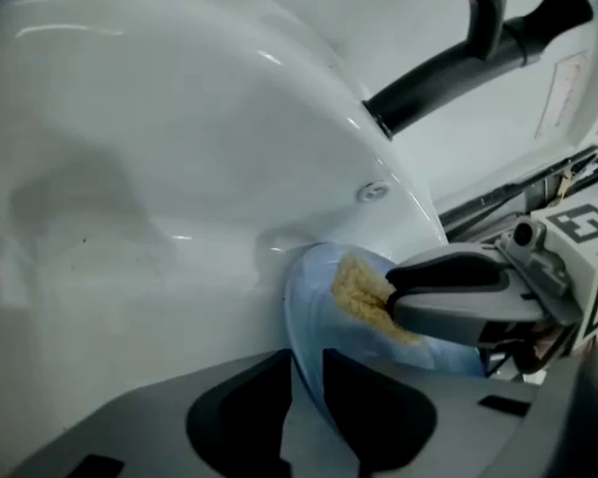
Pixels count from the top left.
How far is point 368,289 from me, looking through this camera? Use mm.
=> 119 millimeters
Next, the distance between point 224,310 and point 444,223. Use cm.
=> 74.5 centimeters
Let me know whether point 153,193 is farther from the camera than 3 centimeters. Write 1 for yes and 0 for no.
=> 1
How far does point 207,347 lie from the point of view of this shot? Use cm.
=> 9.3 centimeters
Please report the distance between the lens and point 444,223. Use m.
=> 0.560 meters
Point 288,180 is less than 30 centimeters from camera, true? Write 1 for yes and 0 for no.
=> 1
